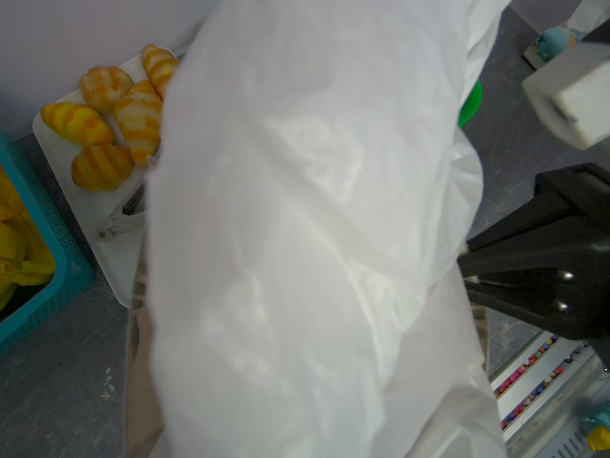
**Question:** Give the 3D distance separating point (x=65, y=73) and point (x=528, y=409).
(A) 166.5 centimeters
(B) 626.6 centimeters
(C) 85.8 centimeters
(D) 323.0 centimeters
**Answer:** (C)

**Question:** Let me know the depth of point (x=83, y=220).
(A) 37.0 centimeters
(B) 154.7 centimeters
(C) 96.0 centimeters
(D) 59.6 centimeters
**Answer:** (A)

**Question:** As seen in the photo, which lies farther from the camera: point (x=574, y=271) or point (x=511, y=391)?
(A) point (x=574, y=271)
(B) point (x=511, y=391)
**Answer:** (B)

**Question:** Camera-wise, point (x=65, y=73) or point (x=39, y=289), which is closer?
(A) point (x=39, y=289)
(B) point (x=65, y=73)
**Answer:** (A)

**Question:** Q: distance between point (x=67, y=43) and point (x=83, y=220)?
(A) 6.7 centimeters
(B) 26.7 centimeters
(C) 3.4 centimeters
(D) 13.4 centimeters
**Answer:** (B)

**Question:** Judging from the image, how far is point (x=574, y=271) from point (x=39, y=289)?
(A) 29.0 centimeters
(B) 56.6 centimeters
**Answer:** (B)

